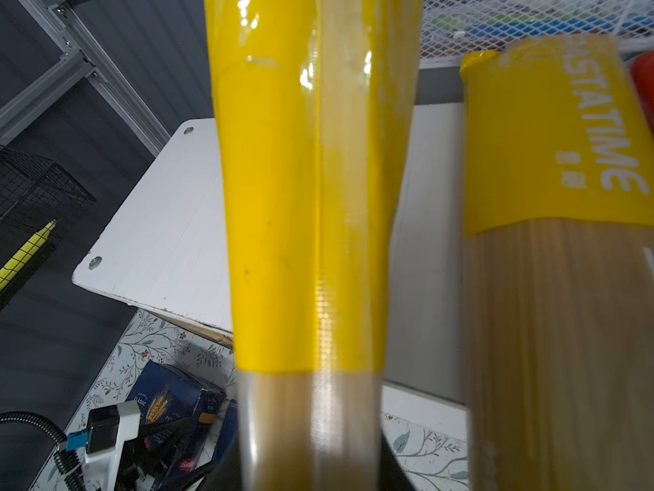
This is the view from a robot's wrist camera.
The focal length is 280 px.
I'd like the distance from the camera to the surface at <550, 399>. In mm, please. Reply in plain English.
From the lens, the surface at <550, 399> is about 99mm away.

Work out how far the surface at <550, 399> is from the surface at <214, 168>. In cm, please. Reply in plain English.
The 3D distance between the surface at <550, 399> and the surface at <214, 168> comes to 26.6cm.

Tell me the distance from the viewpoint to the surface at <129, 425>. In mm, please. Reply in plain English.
Along the camera's viewing axis, the surface at <129, 425> is 297mm out.

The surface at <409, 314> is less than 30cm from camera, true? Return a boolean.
true

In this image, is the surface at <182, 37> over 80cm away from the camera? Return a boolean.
false

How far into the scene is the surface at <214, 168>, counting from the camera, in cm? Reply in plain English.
In camera coordinates, the surface at <214, 168> has a depth of 25.2cm.

